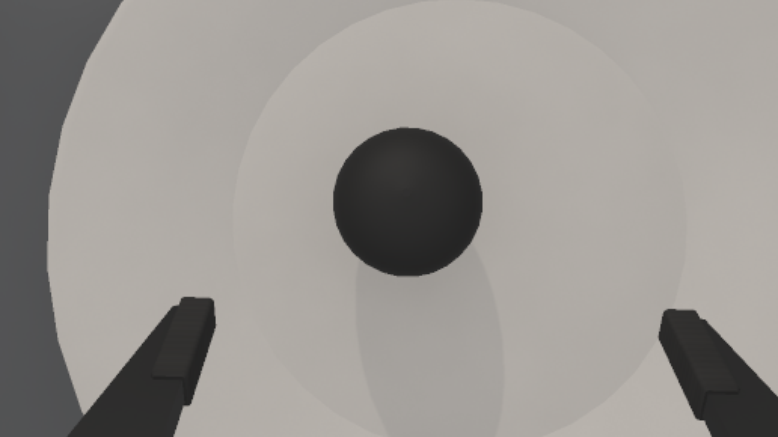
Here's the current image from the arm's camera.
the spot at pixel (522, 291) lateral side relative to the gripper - Right.
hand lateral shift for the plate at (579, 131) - Right by 5 cm.
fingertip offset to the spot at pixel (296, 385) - Left by 4 cm; down by 8 cm; forward by 7 cm.
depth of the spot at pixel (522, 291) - 24 cm.
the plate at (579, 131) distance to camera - 25 cm.
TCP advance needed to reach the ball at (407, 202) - 6 cm.
